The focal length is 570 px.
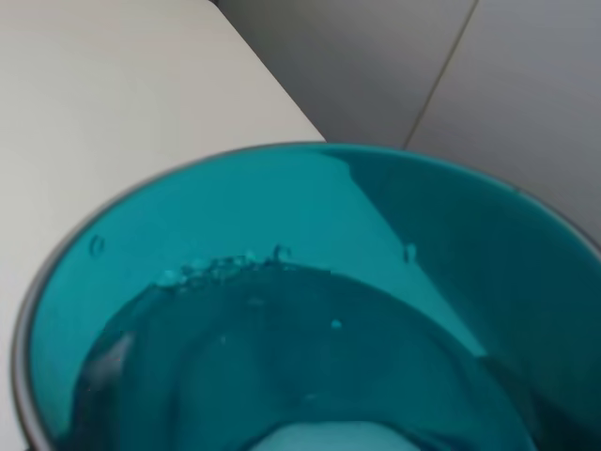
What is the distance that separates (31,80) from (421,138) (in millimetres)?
292

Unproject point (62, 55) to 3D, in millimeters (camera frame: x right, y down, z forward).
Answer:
(-160, -114, 385)

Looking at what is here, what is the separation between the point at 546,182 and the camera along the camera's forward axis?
40.6 cm

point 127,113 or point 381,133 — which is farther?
point 381,133

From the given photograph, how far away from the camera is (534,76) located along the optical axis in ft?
1.28

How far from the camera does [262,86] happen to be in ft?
1.43

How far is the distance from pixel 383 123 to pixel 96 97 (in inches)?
9.69

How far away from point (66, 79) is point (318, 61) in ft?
0.82

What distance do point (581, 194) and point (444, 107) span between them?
0.399 feet

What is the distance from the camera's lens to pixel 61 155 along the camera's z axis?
31.1cm

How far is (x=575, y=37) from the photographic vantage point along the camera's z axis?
0.36 m

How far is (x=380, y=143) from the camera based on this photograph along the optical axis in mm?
512

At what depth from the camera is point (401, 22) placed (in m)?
0.46

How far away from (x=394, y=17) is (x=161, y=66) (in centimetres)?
18.9

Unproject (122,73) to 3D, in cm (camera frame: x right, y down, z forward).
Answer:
(-12.2, -10.4, 39.1)

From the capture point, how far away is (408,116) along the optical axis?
0.48 metres

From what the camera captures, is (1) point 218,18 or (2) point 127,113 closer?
(2) point 127,113

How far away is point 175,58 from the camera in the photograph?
1.409 ft

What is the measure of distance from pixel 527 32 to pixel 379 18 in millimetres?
131

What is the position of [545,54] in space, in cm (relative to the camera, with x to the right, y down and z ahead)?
(16.0, -11.4, 38.1)
